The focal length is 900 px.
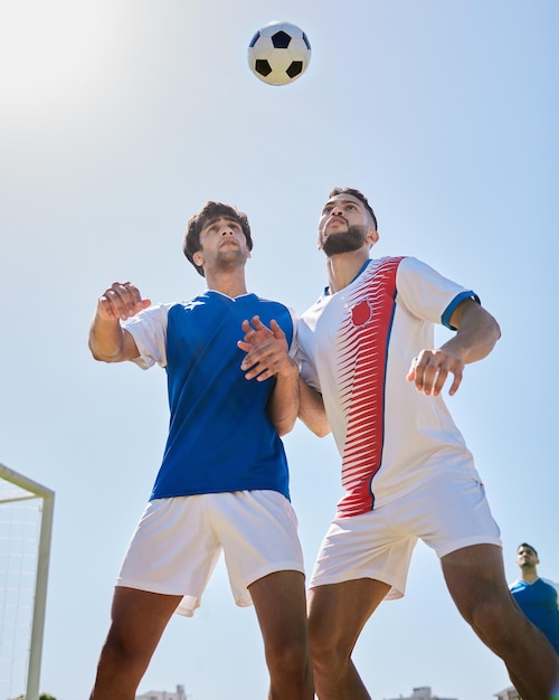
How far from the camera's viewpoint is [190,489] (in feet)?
14.7

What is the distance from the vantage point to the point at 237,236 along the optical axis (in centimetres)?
560

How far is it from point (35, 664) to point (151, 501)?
4905 millimetres

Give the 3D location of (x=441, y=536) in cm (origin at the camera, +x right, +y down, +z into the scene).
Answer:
(76, 88, 423)

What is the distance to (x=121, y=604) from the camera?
435 centimetres

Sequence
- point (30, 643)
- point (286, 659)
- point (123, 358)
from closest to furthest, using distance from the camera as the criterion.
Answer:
point (286, 659) → point (123, 358) → point (30, 643)

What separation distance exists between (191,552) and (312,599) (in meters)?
0.66

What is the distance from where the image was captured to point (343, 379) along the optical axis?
16.2ft

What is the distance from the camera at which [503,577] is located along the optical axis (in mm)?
4043

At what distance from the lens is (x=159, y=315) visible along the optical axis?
5.27 metres

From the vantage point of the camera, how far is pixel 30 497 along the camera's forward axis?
9672 mm

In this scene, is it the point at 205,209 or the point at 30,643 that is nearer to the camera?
the point at 205,209

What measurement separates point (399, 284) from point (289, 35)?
8.50 feet

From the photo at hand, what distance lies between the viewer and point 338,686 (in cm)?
439

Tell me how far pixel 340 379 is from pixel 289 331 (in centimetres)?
50

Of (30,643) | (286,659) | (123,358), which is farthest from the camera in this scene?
(30,643)

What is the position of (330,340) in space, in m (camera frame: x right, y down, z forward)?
(0.29, -0.05, 5.12)

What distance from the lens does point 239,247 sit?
5578mm

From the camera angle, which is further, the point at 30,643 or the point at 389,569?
the point at 30,643

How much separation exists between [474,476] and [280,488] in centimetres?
98

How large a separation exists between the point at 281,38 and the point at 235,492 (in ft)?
12.0

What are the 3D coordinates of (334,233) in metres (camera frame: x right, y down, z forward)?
(0.34, -0.72, 5.55)
